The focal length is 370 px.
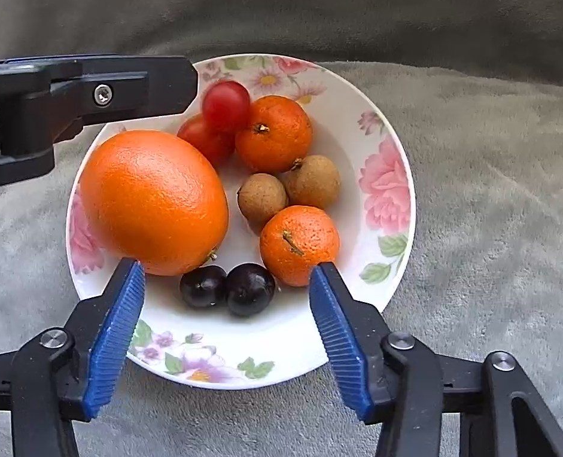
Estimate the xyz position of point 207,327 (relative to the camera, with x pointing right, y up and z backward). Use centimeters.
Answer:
(-3.4, -4.8, -17.2)

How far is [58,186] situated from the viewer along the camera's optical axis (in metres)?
0.22

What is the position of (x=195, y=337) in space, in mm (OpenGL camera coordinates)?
(-39, -52, -166)

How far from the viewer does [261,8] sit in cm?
21.4

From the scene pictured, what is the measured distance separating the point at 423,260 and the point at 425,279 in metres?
0.01

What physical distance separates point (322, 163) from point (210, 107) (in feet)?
0.20

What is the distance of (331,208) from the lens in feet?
0.62

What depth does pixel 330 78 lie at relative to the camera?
18.8 cm

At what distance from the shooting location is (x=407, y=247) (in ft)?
0.52

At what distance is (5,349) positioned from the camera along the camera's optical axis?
0.617 ft

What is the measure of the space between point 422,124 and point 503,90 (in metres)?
0.08

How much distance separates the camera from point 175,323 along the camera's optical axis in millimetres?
172

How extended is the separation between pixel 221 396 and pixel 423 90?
0.21 meters

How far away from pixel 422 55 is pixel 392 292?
6.69 inches

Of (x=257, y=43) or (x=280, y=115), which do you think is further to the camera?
(x=257, y=43)

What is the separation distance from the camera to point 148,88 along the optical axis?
0.316ft

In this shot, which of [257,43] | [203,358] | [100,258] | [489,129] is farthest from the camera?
[257,43]

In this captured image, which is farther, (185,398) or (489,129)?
(489,129)

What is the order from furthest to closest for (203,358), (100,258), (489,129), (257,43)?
(257,43) → (489,129) → (100,258) → (203,358)

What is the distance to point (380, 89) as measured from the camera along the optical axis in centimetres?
21.9

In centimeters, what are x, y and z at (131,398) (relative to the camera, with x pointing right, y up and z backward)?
(-7.7, -9.6, -17.5)

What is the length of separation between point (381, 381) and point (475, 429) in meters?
0.03
